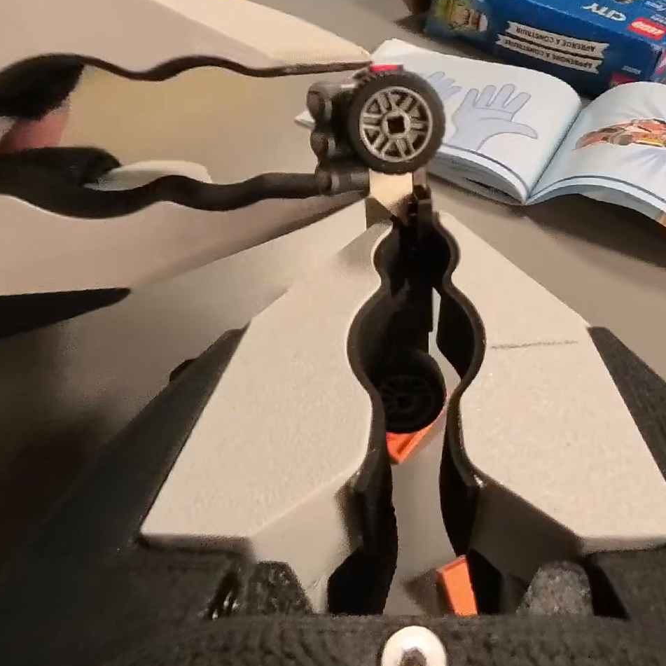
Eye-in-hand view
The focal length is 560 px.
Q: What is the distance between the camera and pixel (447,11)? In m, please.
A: 0.350 m.
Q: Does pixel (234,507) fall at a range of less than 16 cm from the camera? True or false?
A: True.
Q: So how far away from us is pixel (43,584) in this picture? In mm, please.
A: 69 mm.
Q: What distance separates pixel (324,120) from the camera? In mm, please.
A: 116 mm.
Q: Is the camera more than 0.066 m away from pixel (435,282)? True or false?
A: True.
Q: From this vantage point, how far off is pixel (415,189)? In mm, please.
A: 123 mm.
